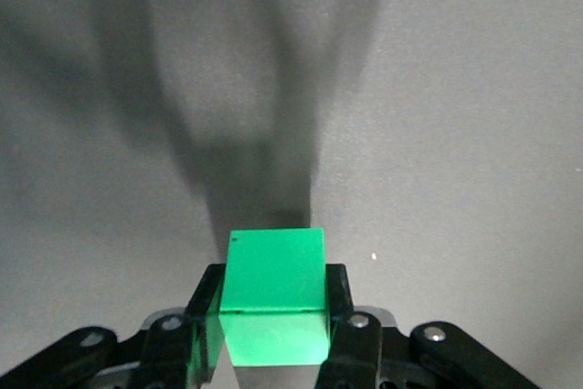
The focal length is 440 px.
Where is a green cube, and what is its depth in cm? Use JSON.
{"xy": [274, 317], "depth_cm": 13.5}
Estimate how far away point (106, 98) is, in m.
0.146
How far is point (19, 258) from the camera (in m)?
0.191
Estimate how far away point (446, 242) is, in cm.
20.7
